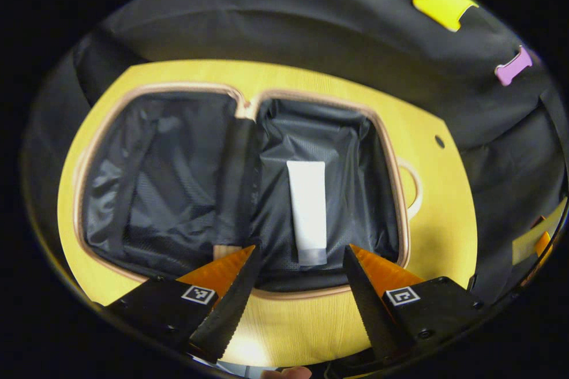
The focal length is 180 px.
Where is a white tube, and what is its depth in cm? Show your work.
Location: (307, 209)
Opposite edges: (292, 213), (326, 212)
Span in pixels = sqrt((326 - 292)**2 + (213 - 212)**2) = 34 px
Actual span ~ 4.9 cm
Depth = focal length * actual span / span in pixels = 180 * 4.9 / 34 = 25.9 cm
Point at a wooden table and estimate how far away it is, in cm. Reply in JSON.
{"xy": [435, 217], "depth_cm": 35.2}
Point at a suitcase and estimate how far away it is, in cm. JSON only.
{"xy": [170, 183], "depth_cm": 16.8}
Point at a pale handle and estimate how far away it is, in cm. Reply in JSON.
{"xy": [414, 188], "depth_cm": 35.4}
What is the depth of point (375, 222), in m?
0.255
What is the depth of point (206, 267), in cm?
9.3
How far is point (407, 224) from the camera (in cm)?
21.7
